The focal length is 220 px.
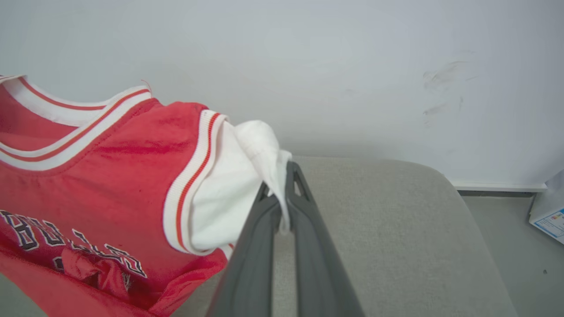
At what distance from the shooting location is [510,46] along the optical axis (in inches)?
15.81

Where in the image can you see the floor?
(507, 229)

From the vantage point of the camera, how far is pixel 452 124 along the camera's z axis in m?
0.55

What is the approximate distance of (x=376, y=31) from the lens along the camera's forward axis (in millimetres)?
402

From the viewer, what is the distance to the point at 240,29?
411 millimetres

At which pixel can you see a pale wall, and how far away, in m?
[352, 66], 0.452 m

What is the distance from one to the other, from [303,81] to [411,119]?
0.973 ft

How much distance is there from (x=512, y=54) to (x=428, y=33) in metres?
0.20

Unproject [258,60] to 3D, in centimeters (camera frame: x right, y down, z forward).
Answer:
(-4.7, -20.1, 45.2)

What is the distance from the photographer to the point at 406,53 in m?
0.43

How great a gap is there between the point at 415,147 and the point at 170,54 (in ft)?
2.19

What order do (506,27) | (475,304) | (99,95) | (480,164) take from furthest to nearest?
(480,164), (99,95), (506,27), (475,304)

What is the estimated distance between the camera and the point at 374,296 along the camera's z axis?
278mm

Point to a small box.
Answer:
(548, 216)

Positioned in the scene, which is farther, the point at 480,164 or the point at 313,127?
the point at 480,164

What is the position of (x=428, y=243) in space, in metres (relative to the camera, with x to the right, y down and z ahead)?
(0.230, 0.136, 0.327)

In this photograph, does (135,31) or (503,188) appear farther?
(503,188)

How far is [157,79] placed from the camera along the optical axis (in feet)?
1.61

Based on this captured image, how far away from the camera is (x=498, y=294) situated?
278 mm

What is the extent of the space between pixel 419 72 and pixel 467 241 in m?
0.34
